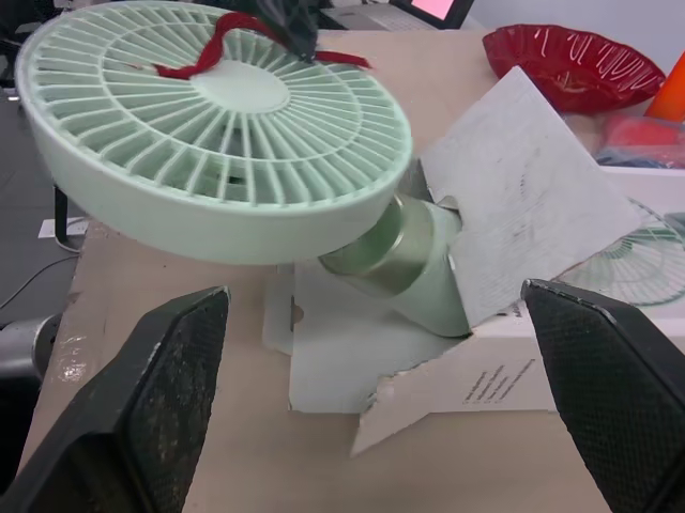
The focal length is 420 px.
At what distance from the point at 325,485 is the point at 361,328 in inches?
3.95

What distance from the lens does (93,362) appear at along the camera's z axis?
10.04 inches

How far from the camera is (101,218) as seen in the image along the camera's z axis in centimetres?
12.5

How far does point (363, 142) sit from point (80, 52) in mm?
106

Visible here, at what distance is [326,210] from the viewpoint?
0.427 feet

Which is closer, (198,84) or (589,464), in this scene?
(589,464)

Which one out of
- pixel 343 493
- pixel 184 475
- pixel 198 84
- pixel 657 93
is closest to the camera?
pixel 184 475

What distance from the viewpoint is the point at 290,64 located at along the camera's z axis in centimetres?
19.4

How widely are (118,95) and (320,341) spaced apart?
184 mm

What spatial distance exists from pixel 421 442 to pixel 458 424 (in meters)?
0.03

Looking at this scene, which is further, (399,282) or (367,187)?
(399,282)

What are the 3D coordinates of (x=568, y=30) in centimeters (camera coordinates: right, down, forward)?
(33.4, -34.0, 61.1)

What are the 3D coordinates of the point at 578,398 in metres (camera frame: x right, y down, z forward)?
(0.045, 0.026, 0.079)

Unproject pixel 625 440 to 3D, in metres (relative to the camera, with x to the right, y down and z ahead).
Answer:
(0.045, 0.029, 0.066)

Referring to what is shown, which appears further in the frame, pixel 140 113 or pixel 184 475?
pixel 140 113

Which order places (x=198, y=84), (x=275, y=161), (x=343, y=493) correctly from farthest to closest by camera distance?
(x=343, y=493), (x=198, y=84), (x=275, y=161)

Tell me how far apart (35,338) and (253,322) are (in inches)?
9.97

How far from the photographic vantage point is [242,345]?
0.884ft

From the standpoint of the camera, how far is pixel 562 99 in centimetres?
51.0

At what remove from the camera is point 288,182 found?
0.13 metres

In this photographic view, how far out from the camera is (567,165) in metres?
0.19

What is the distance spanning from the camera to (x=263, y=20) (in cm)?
19.1

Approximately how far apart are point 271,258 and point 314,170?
0.03 m
